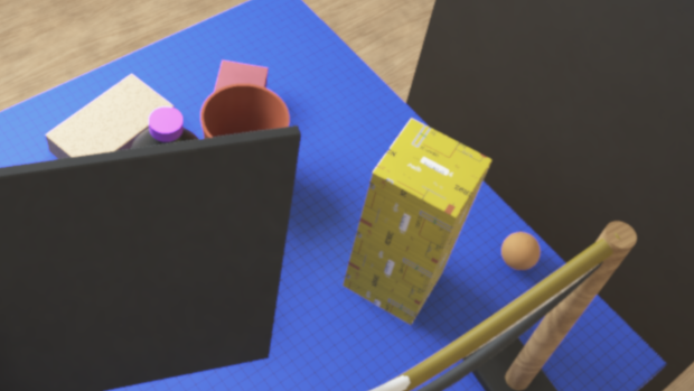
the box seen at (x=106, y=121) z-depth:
0.948 metres
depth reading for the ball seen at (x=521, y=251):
0.918 metres
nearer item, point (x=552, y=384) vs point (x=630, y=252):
point (x=552, y=384)
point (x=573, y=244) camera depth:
1.483 metres
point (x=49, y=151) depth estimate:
0.951 metres
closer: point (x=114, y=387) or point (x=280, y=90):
point (x=114, y=387)
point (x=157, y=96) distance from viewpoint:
0.976 metres
